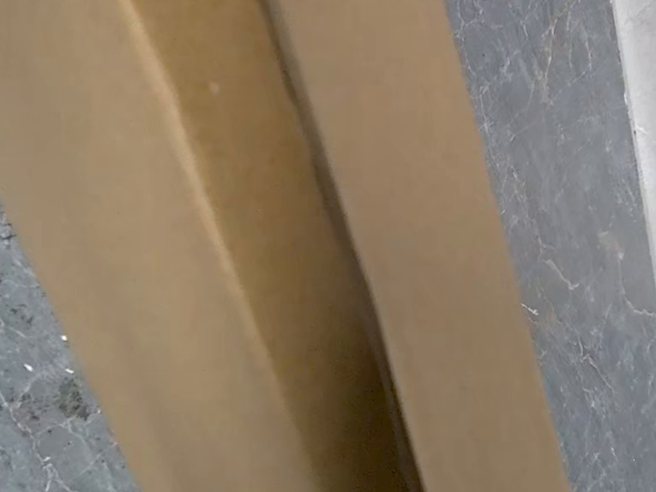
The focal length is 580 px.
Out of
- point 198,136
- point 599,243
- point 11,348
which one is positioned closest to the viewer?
point 198,136

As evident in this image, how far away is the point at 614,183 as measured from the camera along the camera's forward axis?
15.43 inches

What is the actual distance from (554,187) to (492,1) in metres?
0.11

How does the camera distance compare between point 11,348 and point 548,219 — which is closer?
point 11,348

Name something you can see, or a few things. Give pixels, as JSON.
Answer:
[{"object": "box", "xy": [23, 50]}]

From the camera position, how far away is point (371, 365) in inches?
3.10

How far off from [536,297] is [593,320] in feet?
0.21

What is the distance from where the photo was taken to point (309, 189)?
0.08m

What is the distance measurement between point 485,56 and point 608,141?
12.9cm

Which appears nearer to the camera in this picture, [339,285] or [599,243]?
[339,285]

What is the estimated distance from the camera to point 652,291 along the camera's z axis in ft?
1.36

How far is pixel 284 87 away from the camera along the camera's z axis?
7.6cm

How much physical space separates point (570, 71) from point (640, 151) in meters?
0.12

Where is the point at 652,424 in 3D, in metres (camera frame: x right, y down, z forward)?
(0.261, 0.134, 0.413)

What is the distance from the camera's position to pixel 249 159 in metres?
0.07

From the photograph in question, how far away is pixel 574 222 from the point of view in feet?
1.20

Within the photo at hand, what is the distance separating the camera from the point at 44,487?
0.21 metres

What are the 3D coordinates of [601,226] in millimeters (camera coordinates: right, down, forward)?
(194, -13, 381)
